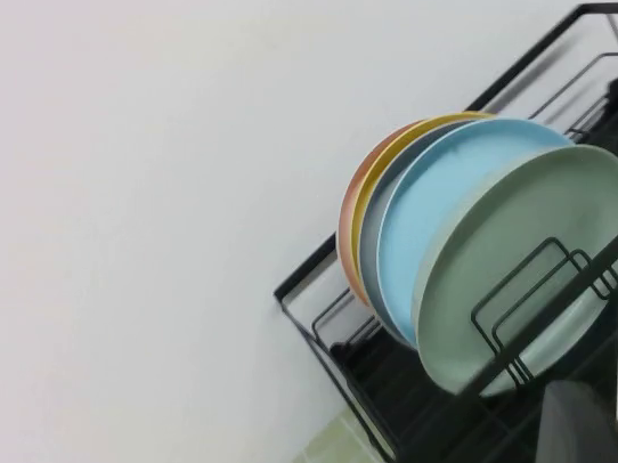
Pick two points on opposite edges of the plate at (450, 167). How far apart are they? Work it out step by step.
Real size ≈ 16.1 cm
Edge pixels: (382, 295), (516, 120)
Size in pixels = √((516 − 382)² + (295 − 120)²) = 220 px
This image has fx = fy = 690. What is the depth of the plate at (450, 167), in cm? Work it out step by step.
Distance from the camera = focal length × real size / size in pixels = 690 × 16.1 / 220 = 50.5 cm
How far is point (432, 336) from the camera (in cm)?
48.4
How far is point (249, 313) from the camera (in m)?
0.677
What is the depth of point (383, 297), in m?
0.498
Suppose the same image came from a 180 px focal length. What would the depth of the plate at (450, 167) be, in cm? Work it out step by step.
Distance from the camera = focal length × real size / size in pixels = 180 × 16.1 / 220 = 13.2 cm
